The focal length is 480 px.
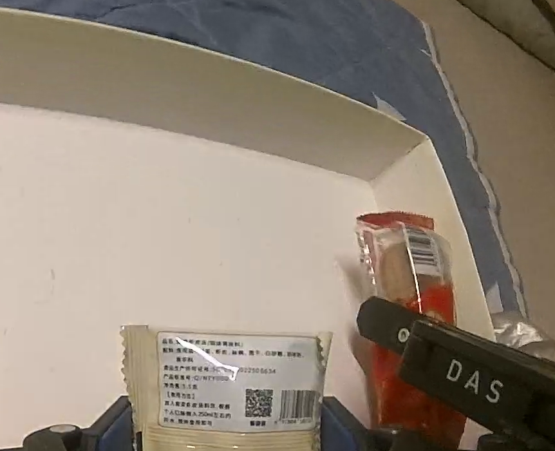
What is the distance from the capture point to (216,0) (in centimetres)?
32.2

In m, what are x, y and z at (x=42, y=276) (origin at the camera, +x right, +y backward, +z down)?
(-0.088, -0.165, 0.017)

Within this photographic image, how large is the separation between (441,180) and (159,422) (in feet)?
0.68

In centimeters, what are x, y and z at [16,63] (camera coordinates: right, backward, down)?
(-11.0, -17.9, -7.5)

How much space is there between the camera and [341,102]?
0.812ft

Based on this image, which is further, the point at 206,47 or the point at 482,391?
the point at 206,47

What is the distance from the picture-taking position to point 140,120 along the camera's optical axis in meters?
0.23

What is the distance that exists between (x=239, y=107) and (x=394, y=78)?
229 mm

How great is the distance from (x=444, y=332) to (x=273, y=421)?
0.06 meters

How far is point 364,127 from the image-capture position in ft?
0.87

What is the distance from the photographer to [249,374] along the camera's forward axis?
12.9 cm

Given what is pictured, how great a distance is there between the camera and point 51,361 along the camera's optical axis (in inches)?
5.94

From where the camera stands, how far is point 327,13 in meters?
0.41

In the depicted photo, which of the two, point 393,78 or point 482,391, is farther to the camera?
point 393,78

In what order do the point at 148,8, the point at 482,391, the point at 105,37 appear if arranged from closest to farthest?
the point at 482,391 → the point at 105,37 → the point at 148,8

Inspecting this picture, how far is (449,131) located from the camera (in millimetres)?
426

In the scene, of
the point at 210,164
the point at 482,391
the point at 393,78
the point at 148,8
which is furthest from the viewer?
the point at 393,78

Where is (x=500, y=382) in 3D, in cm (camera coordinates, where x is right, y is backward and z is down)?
(6.3, -11.8, 4.1)

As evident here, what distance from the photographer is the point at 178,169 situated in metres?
0.23

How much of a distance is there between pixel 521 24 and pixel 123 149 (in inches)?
39.48

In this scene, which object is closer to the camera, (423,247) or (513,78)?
(423,247)

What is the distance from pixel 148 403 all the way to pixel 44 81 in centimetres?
15.0

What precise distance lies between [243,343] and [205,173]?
0.12 meters
